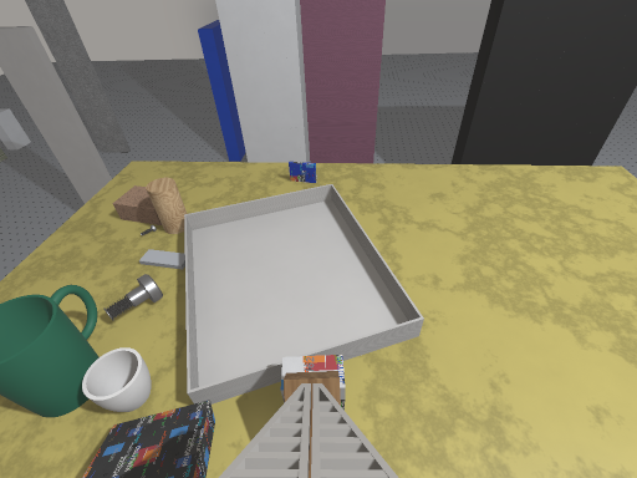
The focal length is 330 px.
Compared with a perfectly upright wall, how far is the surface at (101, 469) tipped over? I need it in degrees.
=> ~59°
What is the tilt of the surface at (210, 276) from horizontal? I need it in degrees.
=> ~0°
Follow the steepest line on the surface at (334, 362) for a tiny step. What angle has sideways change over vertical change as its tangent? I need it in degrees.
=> ~90°
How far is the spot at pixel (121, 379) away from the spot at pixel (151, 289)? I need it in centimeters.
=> ~11 cm
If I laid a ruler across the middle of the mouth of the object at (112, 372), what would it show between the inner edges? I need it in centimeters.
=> ~5 cm
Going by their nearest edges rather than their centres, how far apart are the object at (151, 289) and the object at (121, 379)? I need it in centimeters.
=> ~7 cm
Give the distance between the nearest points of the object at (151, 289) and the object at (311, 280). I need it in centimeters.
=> ~3 cm
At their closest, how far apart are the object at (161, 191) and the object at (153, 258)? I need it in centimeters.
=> ~5 cm
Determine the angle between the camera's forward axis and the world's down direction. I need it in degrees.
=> ~49°
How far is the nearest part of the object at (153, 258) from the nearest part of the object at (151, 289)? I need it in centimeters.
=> ~4 cm
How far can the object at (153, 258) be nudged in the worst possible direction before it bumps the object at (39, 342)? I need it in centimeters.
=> ~11 cm
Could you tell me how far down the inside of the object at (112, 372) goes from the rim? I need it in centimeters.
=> ~5 cm
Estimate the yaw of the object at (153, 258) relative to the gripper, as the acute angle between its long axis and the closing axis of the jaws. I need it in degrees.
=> ~11°
